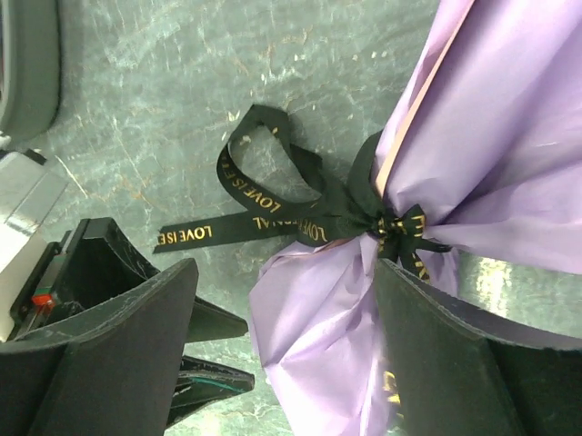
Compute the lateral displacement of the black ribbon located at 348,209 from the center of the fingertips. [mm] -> Should be 32 millimeters right.
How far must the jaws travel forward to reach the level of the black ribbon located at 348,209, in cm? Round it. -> The black ribbon located at 348,209: 4 centimeters.
